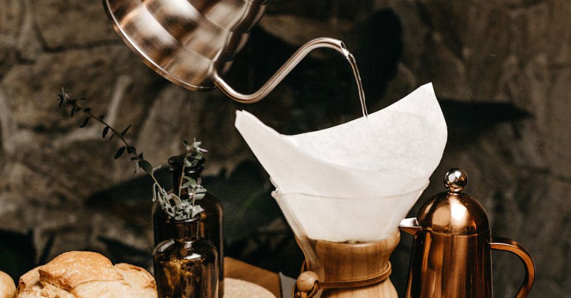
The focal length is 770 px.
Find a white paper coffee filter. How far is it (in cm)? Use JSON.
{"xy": [353, 164], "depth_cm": 65.5}
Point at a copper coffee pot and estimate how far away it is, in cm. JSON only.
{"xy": [456, 246], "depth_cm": 62.9}
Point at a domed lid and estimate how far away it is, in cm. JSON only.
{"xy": [453, 209], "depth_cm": 63.4}
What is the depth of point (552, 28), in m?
0.75
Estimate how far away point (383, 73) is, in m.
0.89
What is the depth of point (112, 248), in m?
0.97
